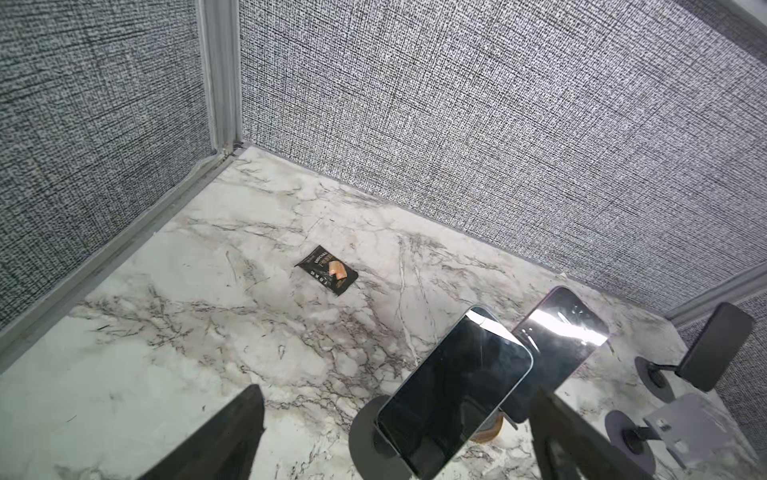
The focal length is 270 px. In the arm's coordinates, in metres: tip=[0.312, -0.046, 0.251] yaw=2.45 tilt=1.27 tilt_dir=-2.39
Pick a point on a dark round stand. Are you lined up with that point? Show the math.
Dark round stand: at (379, 464)
Spot straight below the gripper: (299, 477)
Gap right in the picture ≈ 0.080 m
Gap up in the picture ≈ 0.013 m
Picture right, in the arm's axes = (cos(yaw), sin(yaw)) = (cos(2.45), sin(2.45)) = (-0.770, 0.638)
Picture up, in the arm's axes = (-sin(yaw), cos(yaw)) = (-0.638, -0.770)
Move = gap right * picture right + gap up * picture up = 0.080 * (-0.770, 0.638) + 0.013 * (-0.638, -0.770) = (-0.070, 0.041) m
Target = tip + move = (0.312, -0.046) + (-0.070, 0.041) = (0.242, -0.005) m
Length of the move = sqrt((-0.070)^2 + 0.041^2) = 0.081 m
Lined up (within 0.02 m)? 0.081 >= 0.02, so no
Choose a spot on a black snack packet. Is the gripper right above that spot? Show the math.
Black snack packet: at (320, 262)
Spot straight below the gripper: (299, 477)
Gap right in the picture ≈ -0.024 m, after correcting for the viewing angle (in raw pixels, the point is right of the landing spot)
Gap up in the picture ≈ 0.224 m
Picture right, in the arm's axes = (cos(yaw), sin(yaw)) = (cos(2.45), sin(2.45)) = (-0.770, 0.638)
Picture up, in the arm's axes = (-sin(yaw), cos(yaw)) = (-0.638, -0.770)
Move = gap right * picture right + gap up * picture up = -0.024 * (-0.770, 0.638) + 0.224 * (-0.638, -0.770) = (-0.124, -0.188) m
Target = tip + move = (0.312, -0.046) + (-0.124, -0.188) = (0.188, -0.234) m
Length of the move = sqrt((-0.124)^2 + (-0.188)^2) = 0.225 m
Lined up (within 0.02 m)? 0.225 >= 0.02, so no
